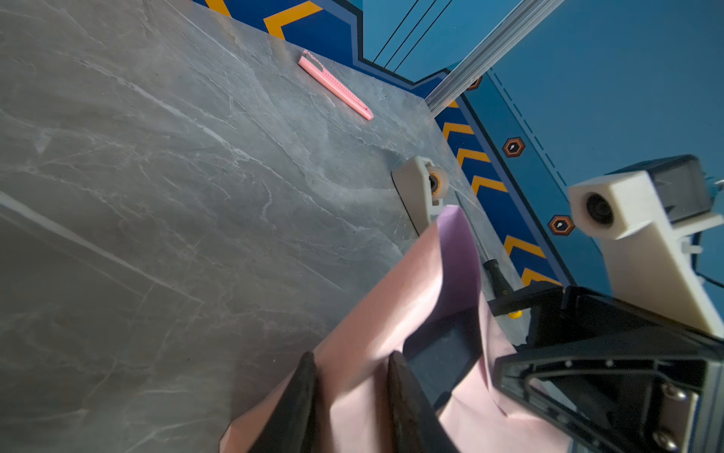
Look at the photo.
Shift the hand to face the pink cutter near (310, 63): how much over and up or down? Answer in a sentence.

To aim the arm at the pink cutter near (310, 63), jog it 5.7 centimeters left and 11.5 centimeters up.

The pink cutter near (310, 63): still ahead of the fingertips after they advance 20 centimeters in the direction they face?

yes

